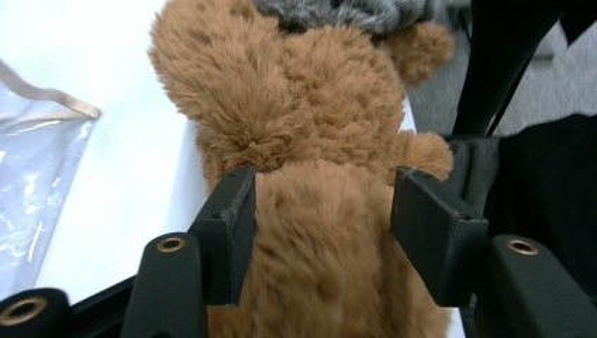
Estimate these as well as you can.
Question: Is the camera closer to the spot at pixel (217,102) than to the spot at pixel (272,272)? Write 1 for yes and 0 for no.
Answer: 0

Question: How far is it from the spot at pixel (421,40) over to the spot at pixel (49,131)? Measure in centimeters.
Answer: I'd say 32 centimetres.

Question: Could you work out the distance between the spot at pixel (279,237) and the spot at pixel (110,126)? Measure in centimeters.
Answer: Estimated: 25 centimetres.

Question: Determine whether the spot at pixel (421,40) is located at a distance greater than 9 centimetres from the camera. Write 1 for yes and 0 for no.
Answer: 1

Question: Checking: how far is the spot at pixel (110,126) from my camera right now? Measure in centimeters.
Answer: Looks like 27 centimetres.

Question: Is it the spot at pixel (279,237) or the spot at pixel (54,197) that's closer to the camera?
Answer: Pretty sure it's the spot at pixel (279,237).

